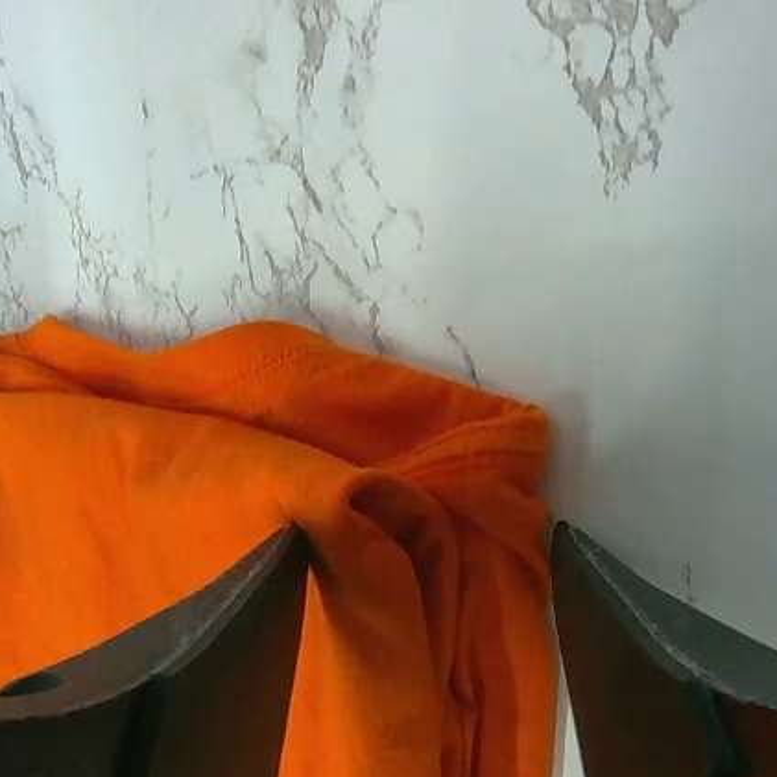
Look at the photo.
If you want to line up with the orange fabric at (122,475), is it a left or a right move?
left
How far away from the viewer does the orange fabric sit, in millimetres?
190mm
